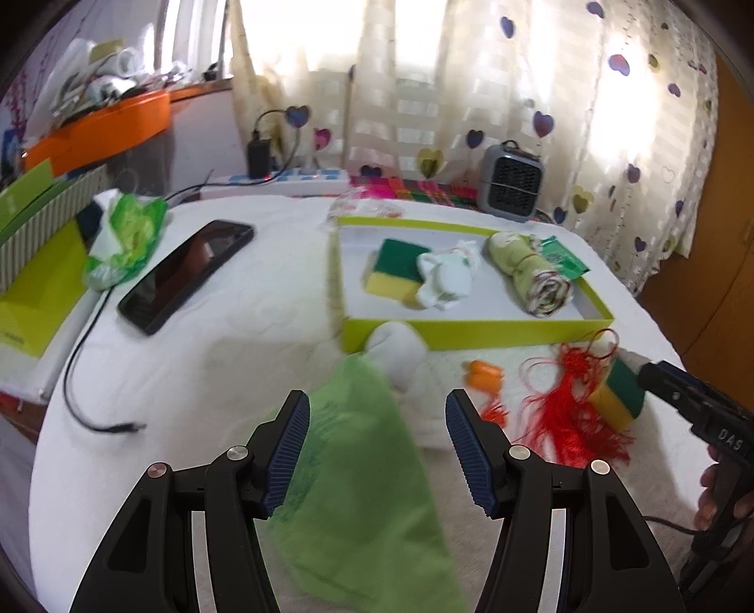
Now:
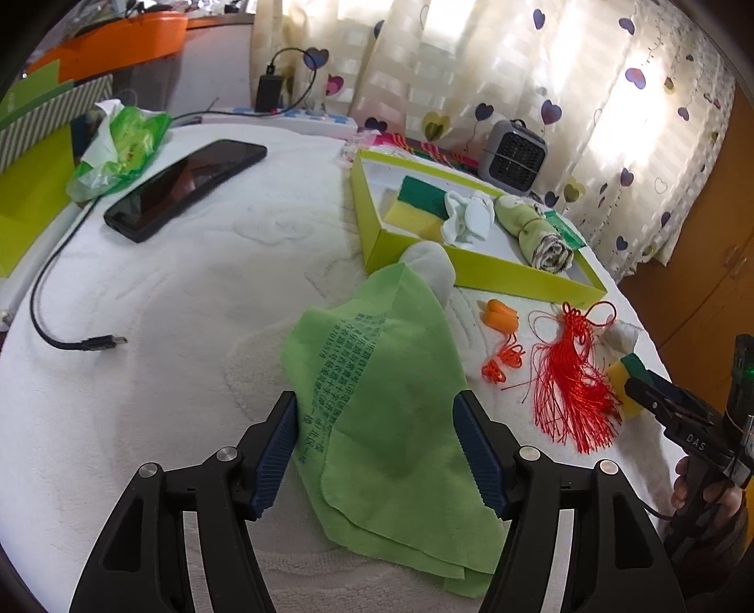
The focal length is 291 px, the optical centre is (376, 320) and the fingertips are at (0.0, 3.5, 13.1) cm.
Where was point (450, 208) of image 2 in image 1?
[424, 273]
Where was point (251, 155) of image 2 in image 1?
[241, 236]
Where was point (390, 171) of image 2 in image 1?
[375, 232]
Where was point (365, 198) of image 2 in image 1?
[340, 274]
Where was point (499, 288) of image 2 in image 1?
[486, 344]
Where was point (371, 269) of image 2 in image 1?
[347, 349]
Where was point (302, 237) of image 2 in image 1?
[286, 322]
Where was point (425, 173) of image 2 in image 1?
[410, 227]
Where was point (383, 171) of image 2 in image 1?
[367, 234]
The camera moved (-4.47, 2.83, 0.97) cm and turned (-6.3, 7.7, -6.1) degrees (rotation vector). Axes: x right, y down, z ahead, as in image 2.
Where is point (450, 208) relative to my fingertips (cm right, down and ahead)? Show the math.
In image 1: (424, 273)
Lens distortion: too large to triangulate
Depth: about 20.6 cm
Right of the camera: about 5.7 cm
Down from the camera: about -8.5 cm
From the fingertips = (right, down, depth) - fingertips = (5.7, -8.5, 20.6) - (0.0, 3.5, 13.1) = (5.7, -12.0, 7.5) cm
Between the fingers? no
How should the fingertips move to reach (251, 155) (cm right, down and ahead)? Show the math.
In image 1: (241, 236)
Lens distortion: too large to triangulate
Depth: about 22.7 cm
Right of the camera: about -11.9 cm
Down from the camera: about -15.8 cm
From the fingertips = (right, down, depth) - fingertips = (-11.9, -15.8, 22.7) - (0.0, 3.5, 13.1) = (-11.9, -19.3, 9.6) cm
Between the fingers? no
